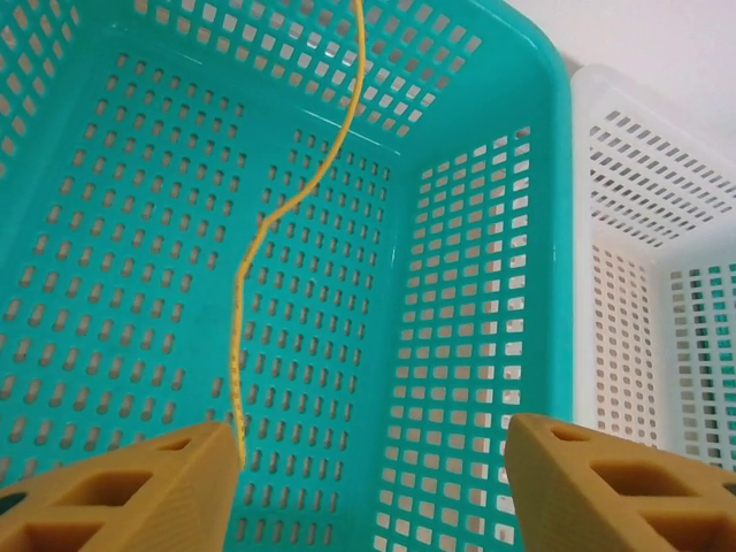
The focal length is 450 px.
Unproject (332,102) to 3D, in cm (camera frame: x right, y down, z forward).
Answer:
(-1.9, -10.4, 27.2)

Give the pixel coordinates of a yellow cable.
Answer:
(235, 357)

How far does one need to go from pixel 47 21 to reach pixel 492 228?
226mm

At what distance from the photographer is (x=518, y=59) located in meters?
0.235

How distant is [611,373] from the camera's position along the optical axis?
1.134ft

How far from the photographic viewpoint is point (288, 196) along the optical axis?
258 mm

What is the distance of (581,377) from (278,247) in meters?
0.162

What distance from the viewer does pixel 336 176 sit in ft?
0.910

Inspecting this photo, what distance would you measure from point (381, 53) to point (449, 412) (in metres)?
0.192

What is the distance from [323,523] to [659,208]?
1.108 ft

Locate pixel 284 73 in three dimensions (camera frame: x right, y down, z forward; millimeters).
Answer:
(-45, -115, 256)

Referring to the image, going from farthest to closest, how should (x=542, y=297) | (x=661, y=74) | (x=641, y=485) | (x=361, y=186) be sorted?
(x=661, y=74)
(x=361, y=186)
(x=542, y=297)
(x=641, y=485)

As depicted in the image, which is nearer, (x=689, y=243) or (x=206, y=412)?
(x=206, y=412)

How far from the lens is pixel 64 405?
187 millimetres

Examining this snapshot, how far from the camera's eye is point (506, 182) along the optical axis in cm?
23.7

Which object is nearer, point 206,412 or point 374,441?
point 206,412

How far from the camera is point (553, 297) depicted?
0.638 ft

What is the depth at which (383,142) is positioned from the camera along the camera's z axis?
0.294 metres
